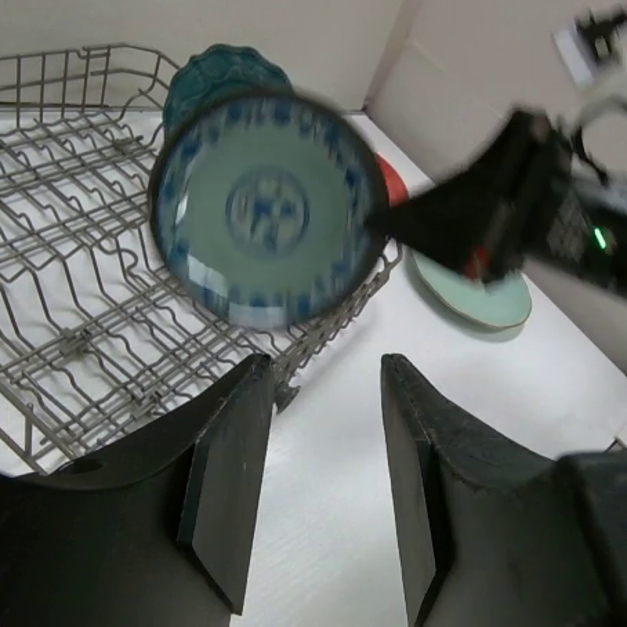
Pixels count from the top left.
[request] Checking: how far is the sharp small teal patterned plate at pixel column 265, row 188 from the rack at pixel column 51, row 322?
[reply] 10.0 in.
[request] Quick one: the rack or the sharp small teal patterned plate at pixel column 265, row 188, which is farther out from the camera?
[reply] The rack.
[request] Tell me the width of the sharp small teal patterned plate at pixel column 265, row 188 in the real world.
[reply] 5.7 in.
